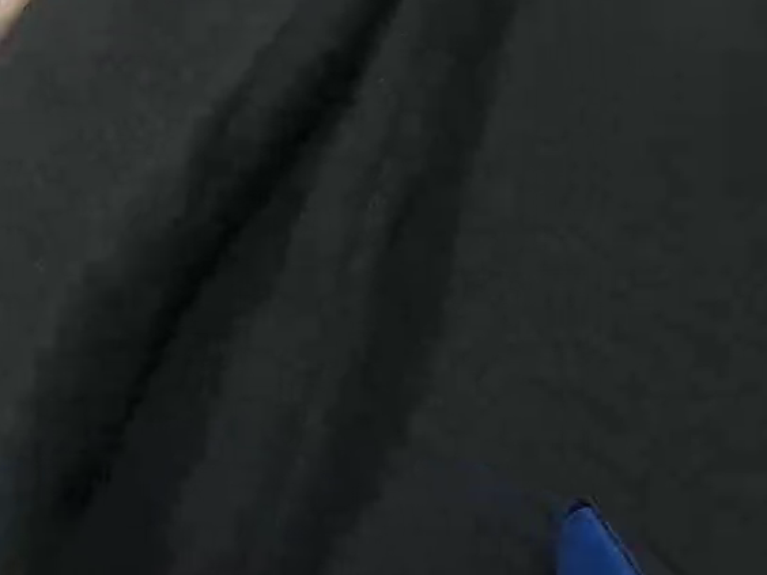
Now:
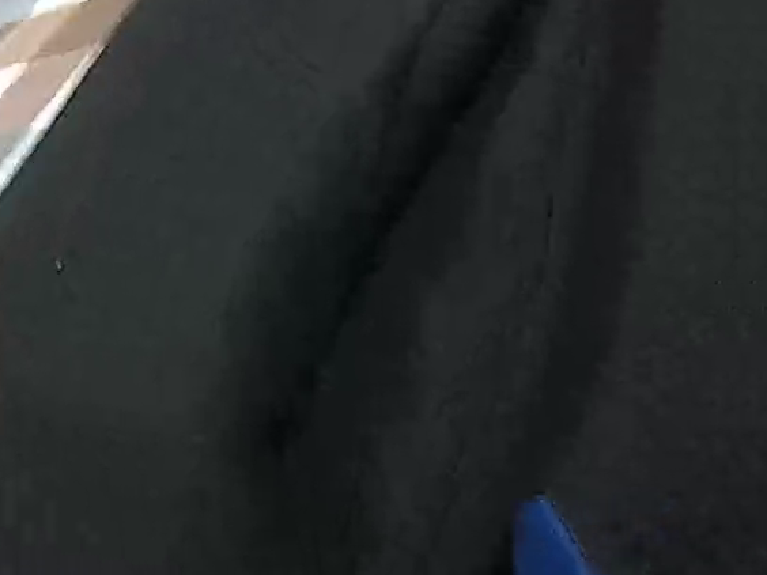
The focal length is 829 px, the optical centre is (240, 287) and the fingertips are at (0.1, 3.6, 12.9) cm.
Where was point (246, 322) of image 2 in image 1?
[62, 371]
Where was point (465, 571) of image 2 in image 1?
out of view
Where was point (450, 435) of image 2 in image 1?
[252, 487]
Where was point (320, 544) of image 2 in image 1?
out of view
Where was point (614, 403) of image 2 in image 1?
[418, 453]
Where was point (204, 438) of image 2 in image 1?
[18, 486]
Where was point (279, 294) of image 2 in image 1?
[99, 340]
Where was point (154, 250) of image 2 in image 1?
out of view
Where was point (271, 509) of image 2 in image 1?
[78, 557]
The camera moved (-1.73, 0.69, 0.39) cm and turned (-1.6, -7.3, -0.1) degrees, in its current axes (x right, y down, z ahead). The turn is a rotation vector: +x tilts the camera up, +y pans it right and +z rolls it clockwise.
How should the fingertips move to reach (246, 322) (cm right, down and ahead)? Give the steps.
Match in image 1: (62, 371)
Lens distortion: small
Without the rotation = (62, 371) rotated by (1.6, 7.3, 0.1) degrees = (170, 346)
Disparity in x = 170 - 246 = -76 px
Pixels from centre = 170 - 240 = -70 px
Depth = (focal length * move right - pixels from centre * move ahead) / disparity = (829 * (-1.73) - (-70) * 0.39) / (-76) = (-1434.17 - (-27.3)) / (-76) = -1406.87 / (-76) = 18.5 cm
Right of the camera = (x - centre x) * depth / focal length = (246 - 240) * 18.5 / 829 = 0.1 cm
Down from the camera = (y - centre y) * depth / focal length = (322 - 287) * 18.5 / 829 = 0.8 cm
Offset = (right, down, depth) - fingertips = (0.1, 0.8, 18.5) - (0.1, 3.6, 12.9) = (0.0, -2.8, 5.6) cm
Between the fingers? no
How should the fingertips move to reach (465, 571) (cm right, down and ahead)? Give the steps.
Match in image 1: out of view, so can't triangulate
Estimated depth ≈ 12.2 cm
Right of the camera ≈ 3.5 cm
Down from the camera ≈ 4.5 cm
Offset = (right, down, depth) - fingertips = (3.5, 4.5, 12.2) - (0.1, 3.6, 12.9) = (3.4, 0.9, -0.7) cm
Between the fingers? maybe
